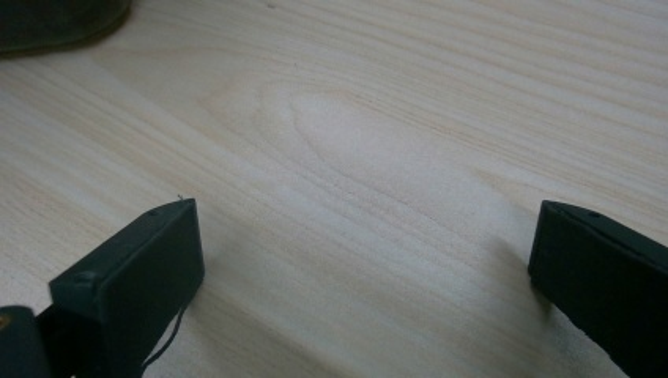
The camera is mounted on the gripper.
> From the camera, how far is pixel x=35, y=188?
A) 360 mm
B) 111 mm
C) 200 mm
B)
> Which one is closer up, pixel x=427, y=133 or pixel x=331, y=29?
A) pixel x=331, y=29
B) pixel x=427, y=133
B)
> How far back from the lens is pixel x=508, y=133?
A) 240 mm
B) 170 mm
C) 120 mm
C)
> I want to know how far pixel x=435, y=271 is from the camera.
A) 98 mm
B) 937 mm
C) 442 mm
D) 208 mm
A)
> Say the depth of pixel x=594, y=95.
A) 128 mm
B) 275 mm
A)
> Say the depth of pixel x=330, y=273.
A) 182 mm
B) 621 mm
C) 336 mm
D) 98 mm
D)
